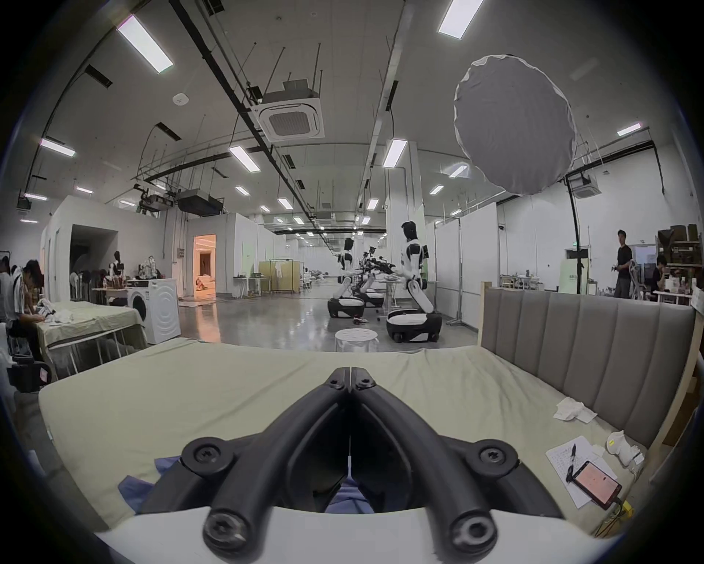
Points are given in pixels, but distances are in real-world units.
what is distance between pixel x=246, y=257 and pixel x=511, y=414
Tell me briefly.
Just about 8.21 metres.
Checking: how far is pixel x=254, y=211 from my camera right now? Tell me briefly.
Looks like 8.10 metres.
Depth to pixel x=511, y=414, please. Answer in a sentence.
I'd estimate 0.42 metres.
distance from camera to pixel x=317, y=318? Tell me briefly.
4.09 metres.
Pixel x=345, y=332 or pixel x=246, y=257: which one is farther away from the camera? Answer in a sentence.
Pixel x=246, y=257 is deeper.
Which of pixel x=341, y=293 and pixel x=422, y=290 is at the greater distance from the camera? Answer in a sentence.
I'd go with pixel x=341, y=293.
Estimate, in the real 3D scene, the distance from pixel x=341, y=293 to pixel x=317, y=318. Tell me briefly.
Roughly 0.72 metres.
